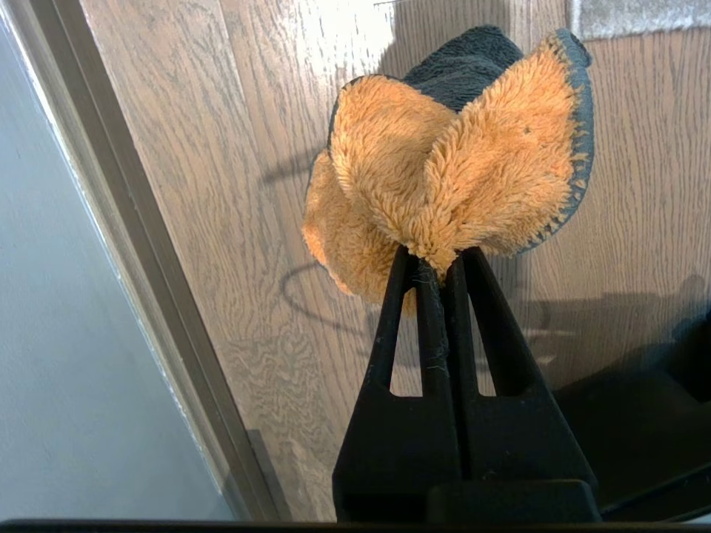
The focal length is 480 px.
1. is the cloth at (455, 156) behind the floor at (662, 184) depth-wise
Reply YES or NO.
NO
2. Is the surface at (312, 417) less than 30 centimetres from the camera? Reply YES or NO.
NO
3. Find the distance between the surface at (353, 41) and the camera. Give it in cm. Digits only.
41.8
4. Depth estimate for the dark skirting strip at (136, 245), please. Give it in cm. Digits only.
46.8
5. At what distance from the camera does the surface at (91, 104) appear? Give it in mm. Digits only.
425
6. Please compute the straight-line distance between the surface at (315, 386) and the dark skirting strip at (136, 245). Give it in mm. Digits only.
265
